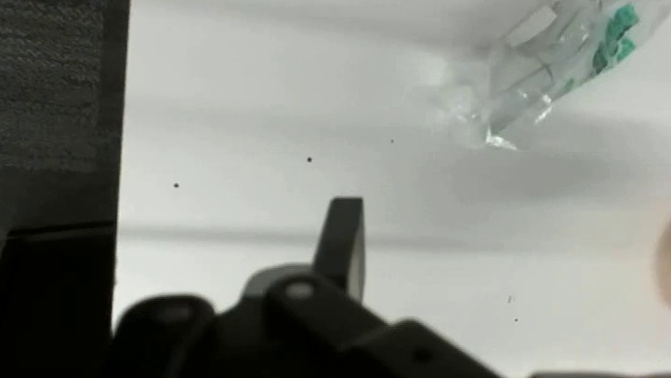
The spot at column 198, row 29 and the spot at column 202, row 323: which is further from the camera? -> the spot at column 198, row 29
Depth comparison between the spot at column 576, row 247 and the spot at column 51, row 133: which is farther? -> the spot at column 51, row 133
How far into the scene is the spot at column 634, row 121, counting from the camera in inches? -> 10.2 in
How far away from the viewer does the spot at column 576, row 319 sit in inches? -> 12.0 in
How far back from the lens is the spot at column 163, row 172 in inches? -> 9.1 in
